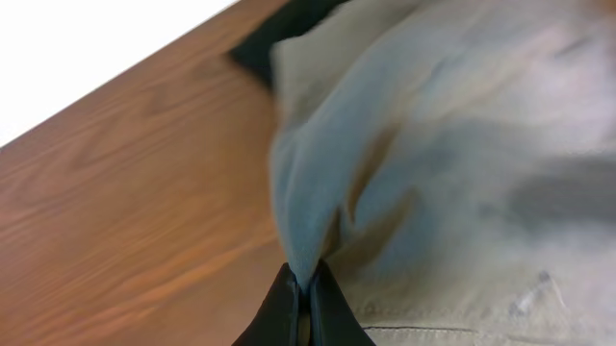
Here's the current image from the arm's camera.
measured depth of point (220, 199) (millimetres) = 406
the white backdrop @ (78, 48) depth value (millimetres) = 422
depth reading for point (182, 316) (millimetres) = 376
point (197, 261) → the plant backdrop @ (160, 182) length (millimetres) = not in view
